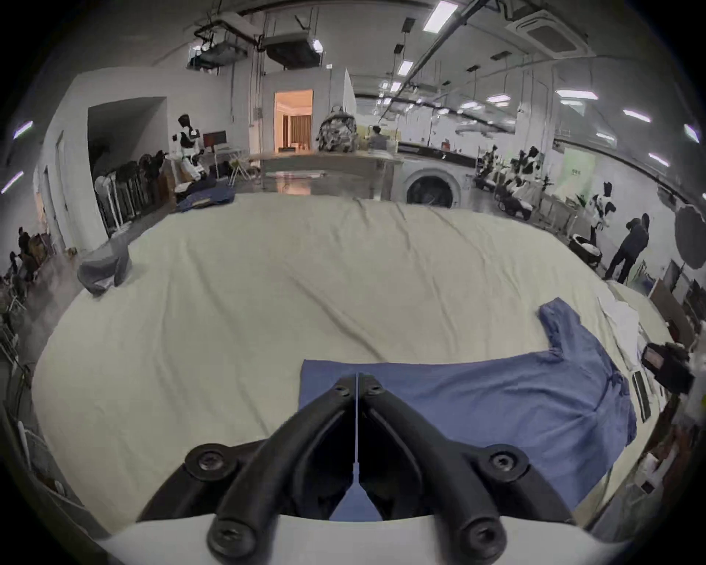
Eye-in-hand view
[INFO] more remote of the surface at (318, 162) and the surface at (287, 333): the surface at (318, 162)
[INFO] range to the surface at (370, 280): 15.5 inches
[INFO] the surface at (360, 260) camera depth: 17.3 inches
